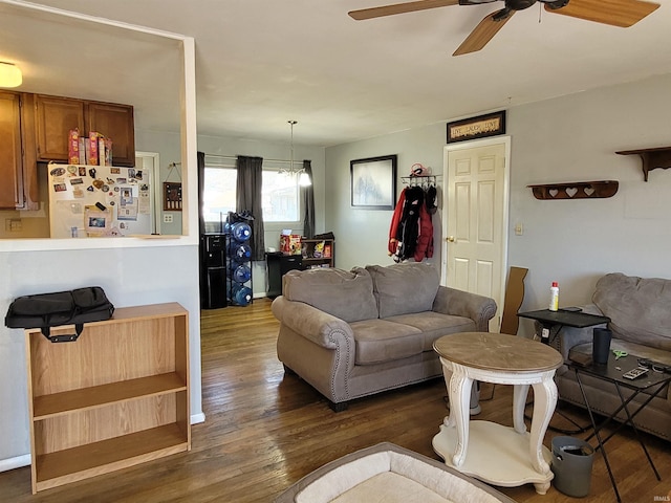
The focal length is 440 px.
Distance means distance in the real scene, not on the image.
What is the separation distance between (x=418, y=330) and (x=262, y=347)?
1.79 metres

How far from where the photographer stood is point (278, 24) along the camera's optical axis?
2.40 m

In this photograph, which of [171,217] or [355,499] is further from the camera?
[171,217]

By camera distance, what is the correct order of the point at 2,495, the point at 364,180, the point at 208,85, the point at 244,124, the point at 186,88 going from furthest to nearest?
1. the point at 364,180
2. the point at 244,124
3. the point at 208,85
4. the point at 186,88
5. the point at 2,495

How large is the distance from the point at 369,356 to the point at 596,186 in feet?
7.80

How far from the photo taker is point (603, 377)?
2152mm

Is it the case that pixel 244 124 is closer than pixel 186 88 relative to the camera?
No

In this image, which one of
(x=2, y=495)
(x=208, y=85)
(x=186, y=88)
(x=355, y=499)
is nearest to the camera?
(x=355, y=499)

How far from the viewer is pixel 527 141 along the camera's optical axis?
4.17m

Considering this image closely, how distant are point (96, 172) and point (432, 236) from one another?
3.56 meters

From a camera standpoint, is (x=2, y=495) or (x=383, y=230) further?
(x=383, y=230)

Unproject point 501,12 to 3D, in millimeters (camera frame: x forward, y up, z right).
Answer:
(1808, 986, 684)

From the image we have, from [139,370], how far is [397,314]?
1983 mm

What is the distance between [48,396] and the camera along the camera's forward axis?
229 centimetres

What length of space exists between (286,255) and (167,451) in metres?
4.19

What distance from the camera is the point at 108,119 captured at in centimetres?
421

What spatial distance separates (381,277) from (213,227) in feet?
11.2

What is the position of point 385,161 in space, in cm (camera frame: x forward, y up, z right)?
(587, 120, 67)

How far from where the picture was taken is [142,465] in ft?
7.60

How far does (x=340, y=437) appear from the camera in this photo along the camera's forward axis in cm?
262

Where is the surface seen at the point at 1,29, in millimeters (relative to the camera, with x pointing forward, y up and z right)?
(2525, 1276, -1921)

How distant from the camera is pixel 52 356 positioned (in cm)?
233

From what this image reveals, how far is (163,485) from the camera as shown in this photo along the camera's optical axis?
2145mm
